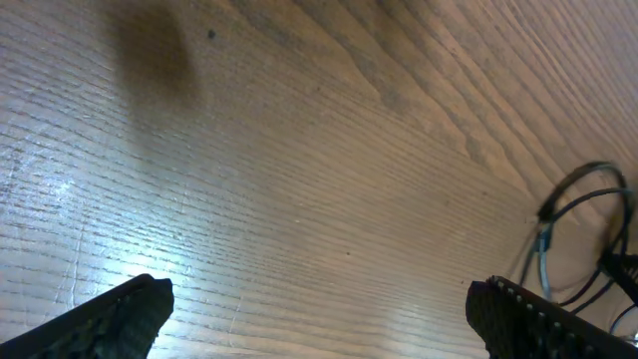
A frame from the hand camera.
In which lateral direction, left or right, does the pale brown board located at [300, 155] sit relative to the gripper?
Answer:
It's left for the pale brown board located at [300, 155].
How far is the pale brown board located at [300, 155] in front of your fingers, counting only the gripper's forward direction? I need it in centimetres.
Answer:
Approx. 9.5 centimeters.
